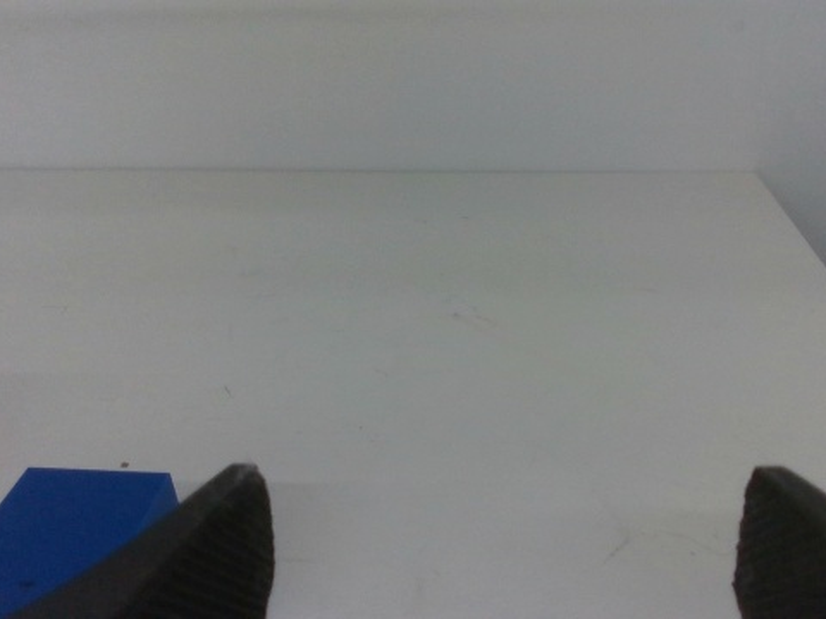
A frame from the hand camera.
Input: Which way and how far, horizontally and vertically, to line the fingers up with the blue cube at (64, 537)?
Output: 5.1in to the left, 3.0in down
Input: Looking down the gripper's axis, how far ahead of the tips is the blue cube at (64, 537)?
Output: 3.9in
